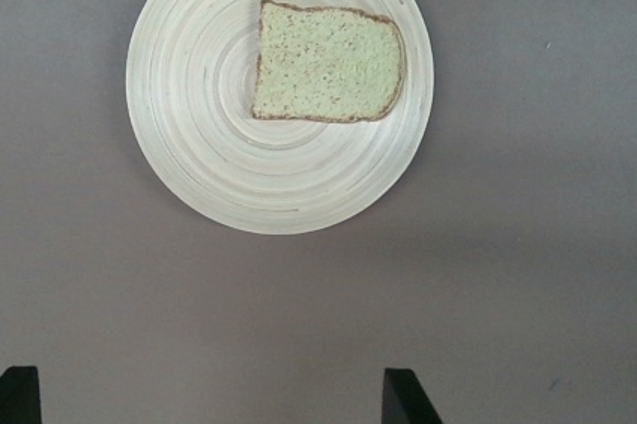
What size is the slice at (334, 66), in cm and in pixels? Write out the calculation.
Physical size ≈ 14.0 cm
Edges: (257, 59), (401, 72)
Apparent size = sqrt((401 - 257)^2 + (72 - 59)^2) = 145 px
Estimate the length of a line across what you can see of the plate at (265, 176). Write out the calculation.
Physical size ≈ 30.1 cm
Edges: (126, 78), (433, 78)
Apparent size = 433 - 126 = 307 px
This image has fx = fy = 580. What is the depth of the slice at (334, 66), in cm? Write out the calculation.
Depth = focal length * physical size / apparent size = 580 * 14.0 / 145 = 56.0 cm
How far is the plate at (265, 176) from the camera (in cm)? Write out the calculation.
Depth = focal length * physical size / apparent size = 580 * 30.1 / 307 = 56.9 cm
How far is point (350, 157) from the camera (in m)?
0.598
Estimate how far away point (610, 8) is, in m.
0.585
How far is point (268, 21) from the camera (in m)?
0.571
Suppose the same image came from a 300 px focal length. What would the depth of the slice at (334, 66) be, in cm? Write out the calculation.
Depth = focal length * physical size / apparent size = 300 * 14.0 / 145 = 29.0 cm
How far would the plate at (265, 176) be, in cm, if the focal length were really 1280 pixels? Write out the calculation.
Depth = focal length * physical size / apparent size = 1280 * 30.1 / 307 = 125.5 cm
